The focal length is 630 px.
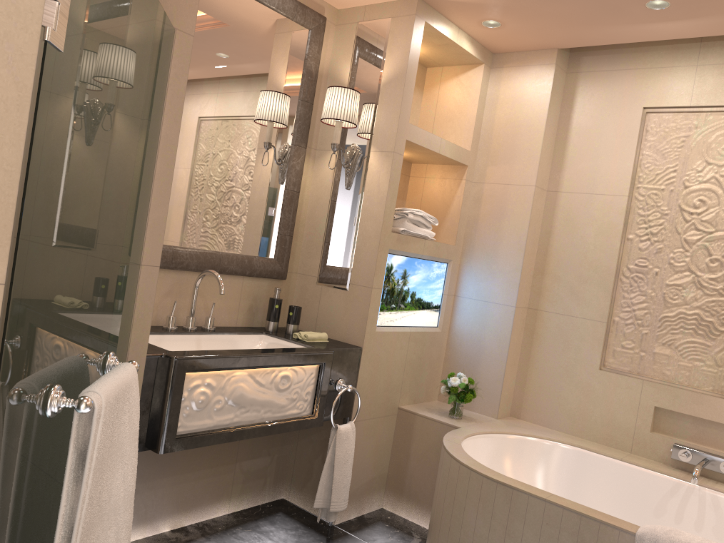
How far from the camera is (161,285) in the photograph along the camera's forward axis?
2640 millimetres

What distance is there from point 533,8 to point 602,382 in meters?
1.81

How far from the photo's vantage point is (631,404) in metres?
3.07

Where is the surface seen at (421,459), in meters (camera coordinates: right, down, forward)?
(0.30, 0.94, 3.16)

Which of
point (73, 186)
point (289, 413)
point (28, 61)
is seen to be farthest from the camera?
point (289, 413)

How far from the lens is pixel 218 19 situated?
104 inches

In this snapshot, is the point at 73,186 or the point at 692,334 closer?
the point at 73,186

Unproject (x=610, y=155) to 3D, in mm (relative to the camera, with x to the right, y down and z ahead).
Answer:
(1265, -592, 3222)

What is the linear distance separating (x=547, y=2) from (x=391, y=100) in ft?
2.61

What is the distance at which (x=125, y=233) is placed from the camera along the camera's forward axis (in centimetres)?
221

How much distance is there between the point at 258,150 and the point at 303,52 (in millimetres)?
550

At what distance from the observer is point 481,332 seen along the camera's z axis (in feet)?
11.3

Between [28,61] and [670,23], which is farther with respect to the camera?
[670,23]

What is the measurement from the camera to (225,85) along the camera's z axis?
273 centimetres

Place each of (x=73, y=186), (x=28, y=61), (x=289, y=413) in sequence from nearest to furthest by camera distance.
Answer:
1. (x=28, y=61)
2. (x=73, y=186)
3. (x=289, y=413)

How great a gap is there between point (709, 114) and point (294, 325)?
86.2 inches

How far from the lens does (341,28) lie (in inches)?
126

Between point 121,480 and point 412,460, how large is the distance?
2.03 m

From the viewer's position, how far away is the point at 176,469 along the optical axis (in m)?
2.66

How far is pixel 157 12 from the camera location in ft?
8.23

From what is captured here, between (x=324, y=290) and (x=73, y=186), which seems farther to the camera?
(x=324, y=290)

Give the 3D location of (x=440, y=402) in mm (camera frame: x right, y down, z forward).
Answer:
(436, 730, 3536)

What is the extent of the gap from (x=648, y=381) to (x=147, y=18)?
9.02 feet
